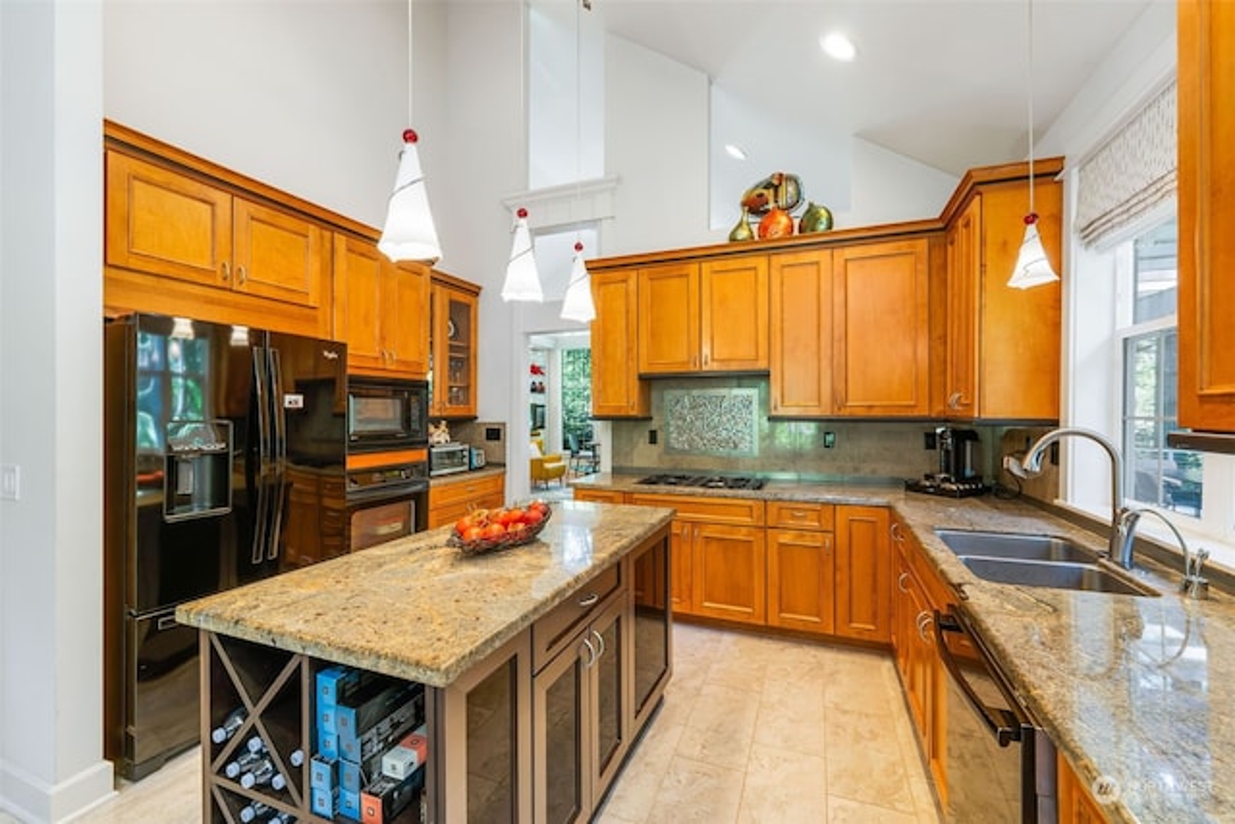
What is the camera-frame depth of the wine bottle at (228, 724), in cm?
121.3
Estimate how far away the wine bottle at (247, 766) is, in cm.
120.6
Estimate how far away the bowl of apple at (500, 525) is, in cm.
169.3
